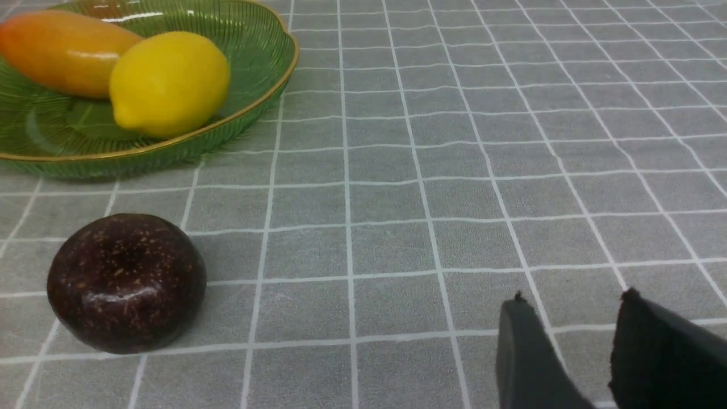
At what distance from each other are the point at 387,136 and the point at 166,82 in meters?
0.155

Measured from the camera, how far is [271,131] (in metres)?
0.387

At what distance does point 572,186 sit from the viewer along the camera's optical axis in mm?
345

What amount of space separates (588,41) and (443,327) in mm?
367

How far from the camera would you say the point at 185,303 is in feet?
0.777

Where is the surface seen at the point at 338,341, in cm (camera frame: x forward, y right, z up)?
(25.7, -1.8, -6.4)

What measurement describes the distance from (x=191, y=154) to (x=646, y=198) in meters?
0.301

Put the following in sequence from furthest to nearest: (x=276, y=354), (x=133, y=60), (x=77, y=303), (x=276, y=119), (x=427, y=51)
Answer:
(x=427, y=51) > (x=276, y=119) > (x=133, y=60) > (x=276, y=354) > (x=77, y=303)

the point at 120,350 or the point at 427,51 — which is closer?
the point at 120,350

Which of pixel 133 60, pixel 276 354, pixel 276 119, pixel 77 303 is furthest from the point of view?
pixel 276 119

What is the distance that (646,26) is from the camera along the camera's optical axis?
0.525m

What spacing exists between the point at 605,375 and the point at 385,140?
0.215m

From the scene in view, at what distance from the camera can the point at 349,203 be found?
0.330 meters

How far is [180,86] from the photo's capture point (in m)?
0.332

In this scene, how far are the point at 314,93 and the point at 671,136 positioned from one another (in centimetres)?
27.8

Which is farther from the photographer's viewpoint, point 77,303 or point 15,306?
point 15,306

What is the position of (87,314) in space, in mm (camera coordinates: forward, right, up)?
(219, -121, -43)

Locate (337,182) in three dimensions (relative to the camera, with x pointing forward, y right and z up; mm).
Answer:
(345, -25, 21)

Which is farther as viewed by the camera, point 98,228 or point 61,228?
point 61,228

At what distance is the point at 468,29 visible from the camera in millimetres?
517

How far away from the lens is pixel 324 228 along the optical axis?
1.028ft

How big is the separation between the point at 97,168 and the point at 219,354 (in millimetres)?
150

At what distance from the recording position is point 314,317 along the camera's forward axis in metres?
0.267
